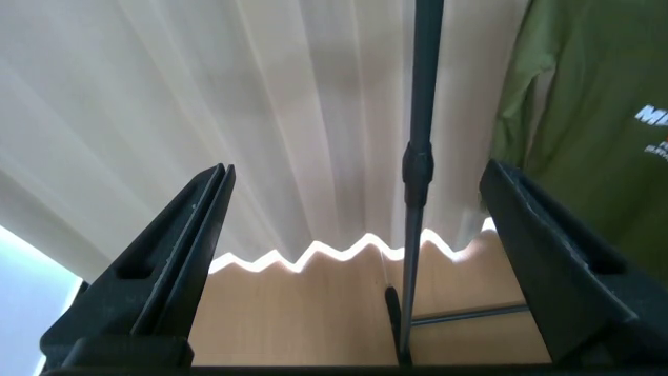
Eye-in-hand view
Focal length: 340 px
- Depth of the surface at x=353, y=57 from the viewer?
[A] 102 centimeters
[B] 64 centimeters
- [B] 64 centimeters
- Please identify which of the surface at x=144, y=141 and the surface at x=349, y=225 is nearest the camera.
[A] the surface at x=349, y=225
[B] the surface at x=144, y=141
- [B] the surface at x=144, y=141
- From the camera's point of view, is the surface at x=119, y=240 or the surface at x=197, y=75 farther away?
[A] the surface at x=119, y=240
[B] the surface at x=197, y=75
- [A] the surface at x=119, y=240
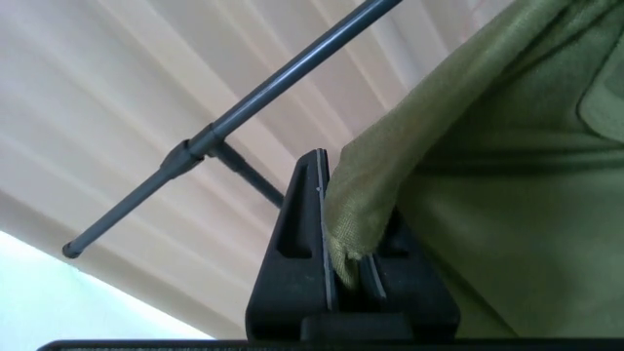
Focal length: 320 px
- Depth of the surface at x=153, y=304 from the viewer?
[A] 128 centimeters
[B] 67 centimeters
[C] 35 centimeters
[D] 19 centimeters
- [A] 128 centimeters
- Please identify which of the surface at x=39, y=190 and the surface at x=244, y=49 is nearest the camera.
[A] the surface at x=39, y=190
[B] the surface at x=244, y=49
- [B] the surface at x=244, y=49
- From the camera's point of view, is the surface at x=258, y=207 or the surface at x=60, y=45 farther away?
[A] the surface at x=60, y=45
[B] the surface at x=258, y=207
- [B] the surface at x=258, y=207
